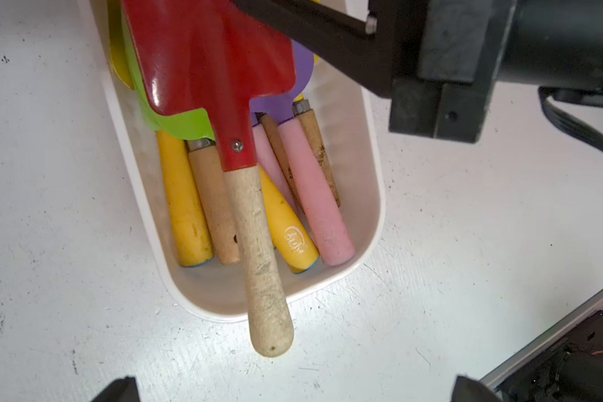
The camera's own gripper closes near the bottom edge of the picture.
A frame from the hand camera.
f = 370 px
How far ahead of the fingertips is the red shovel seen at (198, 12), measured along the gripper's pointing direction?
(A) 0.226 metres (B) 0.109 metres
=> B
Would moving the gripper 0.095 metres in its pointing direction leave it still before the storage box seen at (365, 178)?
(A) No (B) Yes
=> B
For alignment with the red shovel seen at (198, 12), would you move the gripper left or right?
(A) left (B) right
=> A
